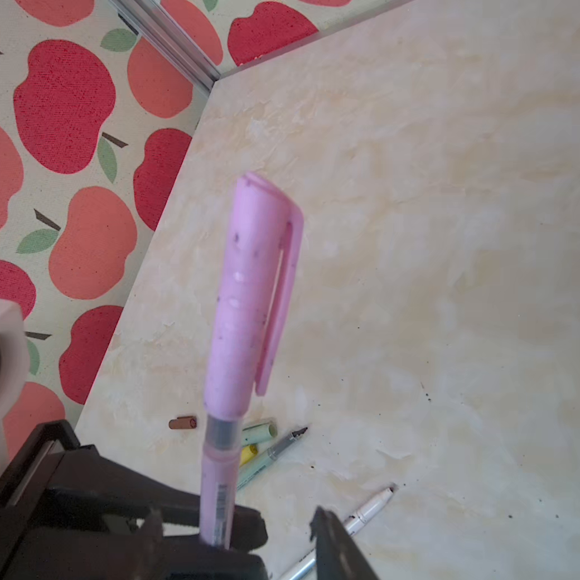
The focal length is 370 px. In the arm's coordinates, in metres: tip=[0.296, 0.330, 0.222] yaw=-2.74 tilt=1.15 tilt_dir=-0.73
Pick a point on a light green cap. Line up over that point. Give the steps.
Light green cap: at (259, 431)
Going straight down, the gripper lands at: (471, 532)
Error right in the picture ≈ -0.156 m
Error up in the picture ≈ 0.081 m
Picture right, in the arm's axes = (cos(yaw), sin(yaw)) = (cos(-2.74), sin(-2.74)) = (-0.920, -0.391)
Picture up, in the arm's axes = (-sin(yaw), cos(yaw)) = (0.391, -0.920)
Move = error right × picture right + error up × picture up = -0.156 × (-0.920, -0.391) + 0.081 × (0.391, -0.920) = (0.175, -0.014) m
Goal = tip + move = (0.296, 0.330) + (0.175, -0.014) = (0.471, 0.316) m
Length of the move = √(0.175² + (-0.014)²) = 0.176 m
Already lined up (within 0.02 m)? 0.176 ≥ 0.02, so no
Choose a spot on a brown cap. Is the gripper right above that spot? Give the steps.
Brown cap: at (183, 424)
Going straight down, the gripper lands at: (471, 532)
Error right in the picture ≈ -0.271 m
Error up in the picture ≈ 0.109 m
Picture right, in the arm's axes = (cos(yaw), sin(yaw)) = (cos(-2.74), sin(-2.74)) = (-0.920, -0.391)
Picture up, in the arm's axes = (-sin(yaw), cos(yaw)) = (0.391, -0.920)
Move = error right × picture right + error up × picture up = -0.271 × (-0.920, -0.391) + 0.109 × (0.391, -0.920) = (0.292, 0.006) m
Goal = tip + move = (0.296, 0.330) + (0.292, 0.006) = (0.588, 0.336) m
Length of the move = √(0.292² + 0.006²) = 0.292 m
Lined up (within 0.02 m)? 0.292 ≥ 0.02, so no
